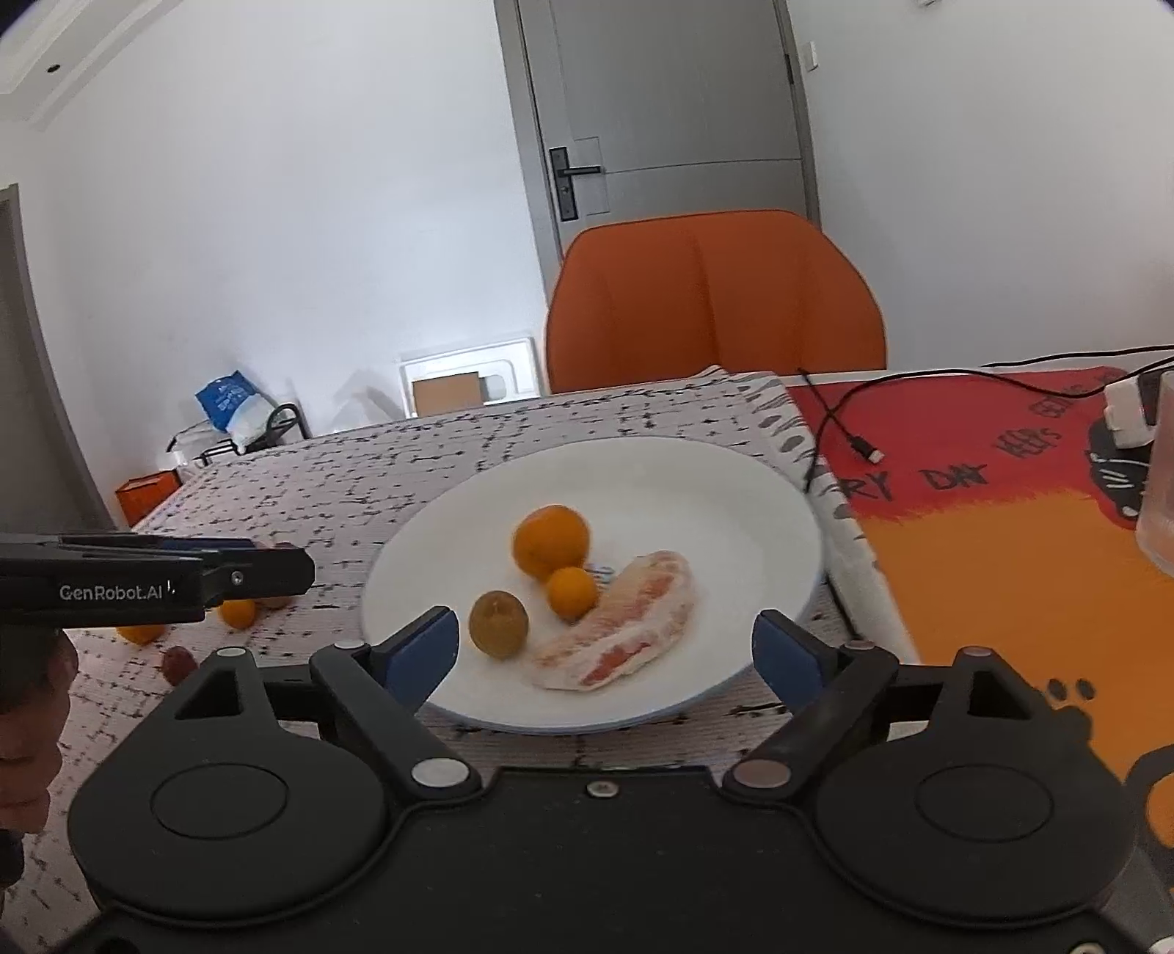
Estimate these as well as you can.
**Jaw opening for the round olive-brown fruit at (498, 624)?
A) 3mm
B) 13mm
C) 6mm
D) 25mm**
D

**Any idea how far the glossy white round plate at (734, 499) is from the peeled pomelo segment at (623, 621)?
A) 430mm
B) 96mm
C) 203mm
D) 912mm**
B

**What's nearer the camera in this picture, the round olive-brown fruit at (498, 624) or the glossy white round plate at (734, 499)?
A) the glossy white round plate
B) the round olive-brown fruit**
B

